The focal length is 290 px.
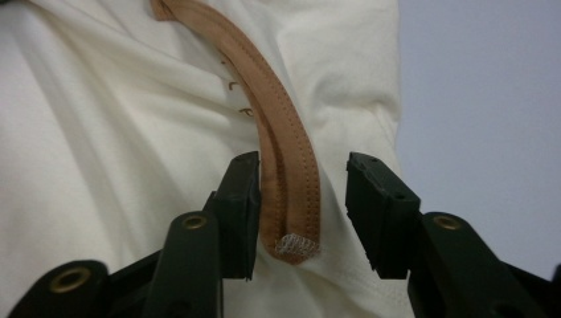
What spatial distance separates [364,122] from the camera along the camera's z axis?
0.460 ft

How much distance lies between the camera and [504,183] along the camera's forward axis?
0.160 metres

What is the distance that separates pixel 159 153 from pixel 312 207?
6.0 cm

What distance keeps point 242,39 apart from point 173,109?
0.042 metres

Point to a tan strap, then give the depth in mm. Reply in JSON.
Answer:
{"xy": [291, 199], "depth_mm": 99}

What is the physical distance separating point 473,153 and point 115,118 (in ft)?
0.594

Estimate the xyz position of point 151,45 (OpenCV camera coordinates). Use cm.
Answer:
(-5.6, -5.0, 12.5)

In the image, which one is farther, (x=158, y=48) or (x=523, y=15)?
(x=523, y=15)

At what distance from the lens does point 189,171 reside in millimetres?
107

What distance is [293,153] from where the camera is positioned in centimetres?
10.2

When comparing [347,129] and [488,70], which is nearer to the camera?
[347,129]

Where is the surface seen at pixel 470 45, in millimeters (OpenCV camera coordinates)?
(131, -78, 195)

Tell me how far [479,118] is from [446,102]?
0.024m

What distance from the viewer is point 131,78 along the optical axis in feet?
0.390

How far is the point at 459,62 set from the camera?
0.186 meters

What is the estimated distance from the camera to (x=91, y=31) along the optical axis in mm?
115

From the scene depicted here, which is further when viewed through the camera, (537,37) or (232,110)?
(537,37)

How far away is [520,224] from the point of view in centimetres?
15.3
